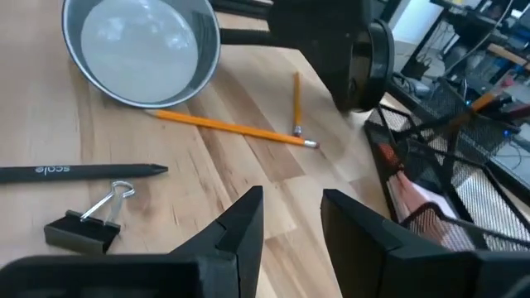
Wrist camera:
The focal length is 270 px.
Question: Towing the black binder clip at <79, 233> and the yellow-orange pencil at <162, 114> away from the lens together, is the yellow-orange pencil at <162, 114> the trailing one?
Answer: No

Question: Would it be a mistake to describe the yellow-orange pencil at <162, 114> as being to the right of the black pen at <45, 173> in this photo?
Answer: No

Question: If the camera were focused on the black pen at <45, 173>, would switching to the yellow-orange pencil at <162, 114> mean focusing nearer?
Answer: No

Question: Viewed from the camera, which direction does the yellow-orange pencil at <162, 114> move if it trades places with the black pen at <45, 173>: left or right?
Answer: Left

